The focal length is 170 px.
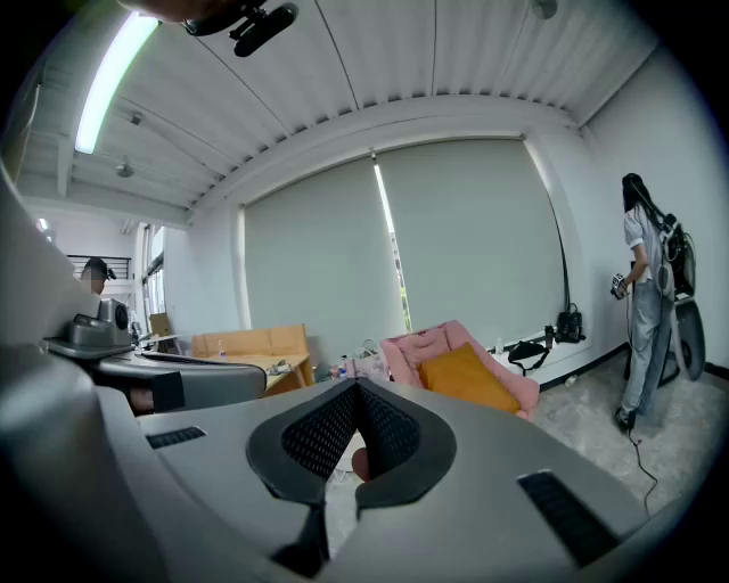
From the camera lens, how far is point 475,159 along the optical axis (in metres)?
1.257

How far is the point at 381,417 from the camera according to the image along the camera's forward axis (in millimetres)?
79

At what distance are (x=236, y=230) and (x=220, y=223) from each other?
0.855ft

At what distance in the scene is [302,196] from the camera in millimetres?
1633

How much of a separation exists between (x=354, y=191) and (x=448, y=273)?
1152 millimetres

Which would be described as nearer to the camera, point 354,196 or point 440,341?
point 440,341

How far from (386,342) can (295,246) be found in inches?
51.18

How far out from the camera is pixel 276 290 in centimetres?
172.1

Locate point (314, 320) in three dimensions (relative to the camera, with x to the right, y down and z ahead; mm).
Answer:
(-473, 281, 1648)

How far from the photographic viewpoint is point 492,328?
1317 millimetres

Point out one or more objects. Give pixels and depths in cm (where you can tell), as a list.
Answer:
- pillow (467,377): 78.1 cm
- person (650,306)

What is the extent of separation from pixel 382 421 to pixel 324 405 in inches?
1.26

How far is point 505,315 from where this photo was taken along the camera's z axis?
4.242 ft

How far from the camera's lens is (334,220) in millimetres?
1572

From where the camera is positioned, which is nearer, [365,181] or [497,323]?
[497,323]

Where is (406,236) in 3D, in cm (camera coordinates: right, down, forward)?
(37.3, -48.4, 143.0)

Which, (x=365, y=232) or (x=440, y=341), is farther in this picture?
(x=365, y=232)

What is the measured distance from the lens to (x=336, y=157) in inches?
57.68
